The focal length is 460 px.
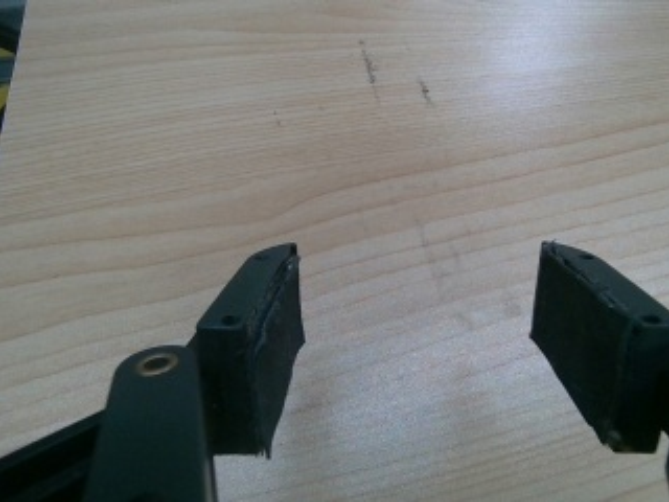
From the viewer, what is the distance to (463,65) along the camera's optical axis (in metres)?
0.199

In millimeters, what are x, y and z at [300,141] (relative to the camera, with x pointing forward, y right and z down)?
(181, -13, -43)

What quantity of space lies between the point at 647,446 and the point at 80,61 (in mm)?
244

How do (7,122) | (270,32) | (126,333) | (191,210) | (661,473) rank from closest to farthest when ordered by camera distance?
(661,473) → (126,333) → (191,210) → (7,122) → (270,32)

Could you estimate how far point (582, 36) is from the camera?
8.13 inches

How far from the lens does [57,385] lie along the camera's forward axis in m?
0.139

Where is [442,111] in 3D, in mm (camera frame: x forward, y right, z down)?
(185, 45, -58)

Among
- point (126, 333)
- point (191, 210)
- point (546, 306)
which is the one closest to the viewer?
point (546, 306)

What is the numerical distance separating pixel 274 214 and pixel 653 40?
7.79 inches

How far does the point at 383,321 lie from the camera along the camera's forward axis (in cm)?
14.2

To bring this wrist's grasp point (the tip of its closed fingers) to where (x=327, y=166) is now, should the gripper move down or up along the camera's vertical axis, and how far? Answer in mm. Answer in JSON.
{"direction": "up", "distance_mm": 40}

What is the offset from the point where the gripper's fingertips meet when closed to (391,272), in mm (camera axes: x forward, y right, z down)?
(38, 0, 0)

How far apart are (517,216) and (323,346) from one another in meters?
0.083

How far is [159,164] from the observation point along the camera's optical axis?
179 mm

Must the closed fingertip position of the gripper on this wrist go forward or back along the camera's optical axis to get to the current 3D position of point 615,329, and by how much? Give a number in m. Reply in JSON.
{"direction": "back", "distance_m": 0.042}

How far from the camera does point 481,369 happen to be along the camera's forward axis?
13.3 centimetres

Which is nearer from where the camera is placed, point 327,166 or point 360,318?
point 360,318

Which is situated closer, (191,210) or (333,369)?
(333,369)

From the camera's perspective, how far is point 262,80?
0.199m

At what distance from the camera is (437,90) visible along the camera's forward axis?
0.630 feet

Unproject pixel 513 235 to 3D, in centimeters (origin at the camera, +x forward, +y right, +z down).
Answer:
(15.5, 6.3, -0.6)

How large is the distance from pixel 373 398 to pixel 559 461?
2.12 inches

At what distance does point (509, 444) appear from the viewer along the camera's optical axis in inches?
4.81

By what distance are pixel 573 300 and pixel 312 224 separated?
0.096 meters

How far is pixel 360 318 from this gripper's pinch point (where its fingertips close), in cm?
3.6

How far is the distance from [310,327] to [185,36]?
155 millimetres

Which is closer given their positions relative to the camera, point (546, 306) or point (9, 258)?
point (546, 306)
